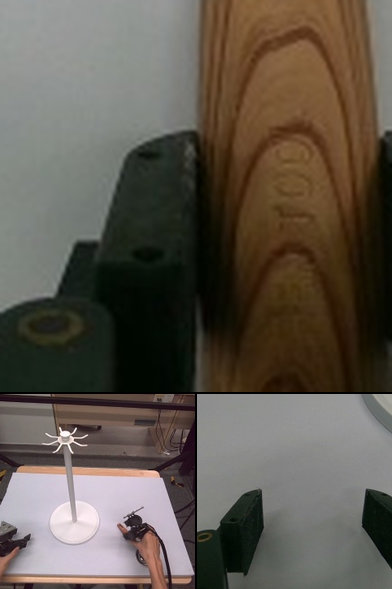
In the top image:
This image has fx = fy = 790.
**How far away from the viewer does point 48,154 sit?
Options: 0.187 meters | 0.114 meters**
0.114 meters

**Check: the wooden handle seen at 288,77 nearer than 0.2 meters to camera?
Options: Yes | No**
Yes

**Looking at this photo, what's the depth of point 321,335?
Options: 0.171 meters | 0.085 meters | 0.042 meters | 0.344 meters**
0.085 meters

